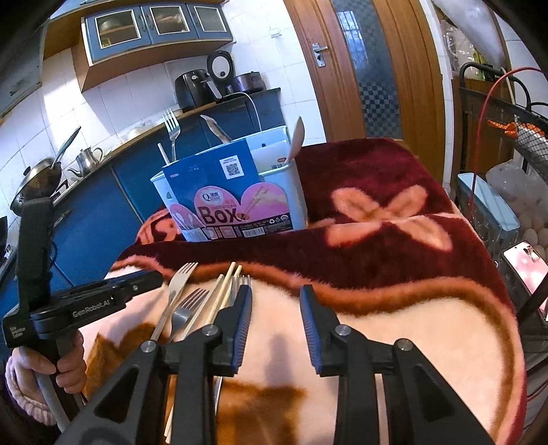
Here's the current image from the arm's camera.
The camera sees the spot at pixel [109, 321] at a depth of 0.21 metres.
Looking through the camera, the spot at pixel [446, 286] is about 0.13 metres away.
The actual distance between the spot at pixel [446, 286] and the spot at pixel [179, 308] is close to 0.25 metres.
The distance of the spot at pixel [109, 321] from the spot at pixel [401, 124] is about 1.56 metres.
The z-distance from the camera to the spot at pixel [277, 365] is 0.13 metres.
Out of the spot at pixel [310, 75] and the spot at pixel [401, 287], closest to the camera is the spot at pixel [401, 287].
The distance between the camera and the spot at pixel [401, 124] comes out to 1.02 metres.
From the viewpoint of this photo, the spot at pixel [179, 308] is 0.19 metres away.
